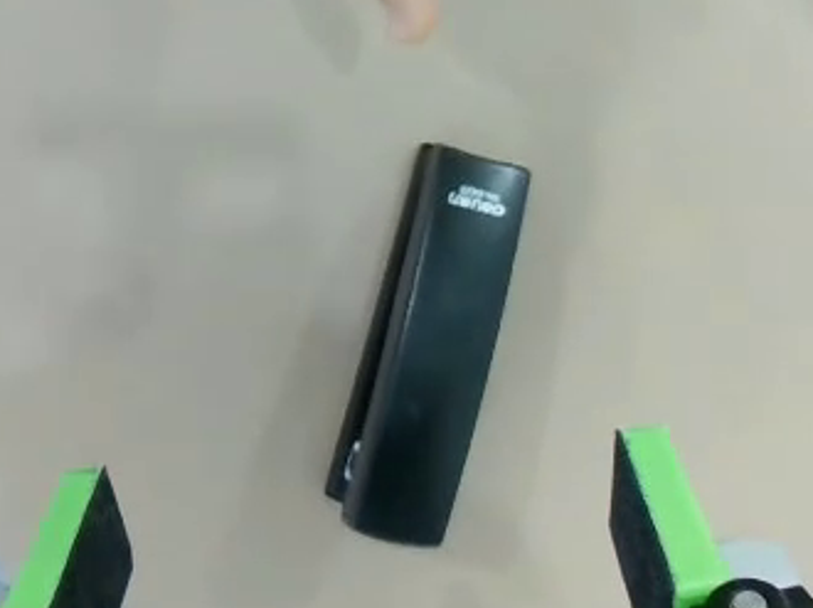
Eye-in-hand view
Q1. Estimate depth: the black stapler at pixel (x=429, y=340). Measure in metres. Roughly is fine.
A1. Around 0.24 metres.

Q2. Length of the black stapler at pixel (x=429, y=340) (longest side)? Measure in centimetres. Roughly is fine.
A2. Around 11 centimetres.

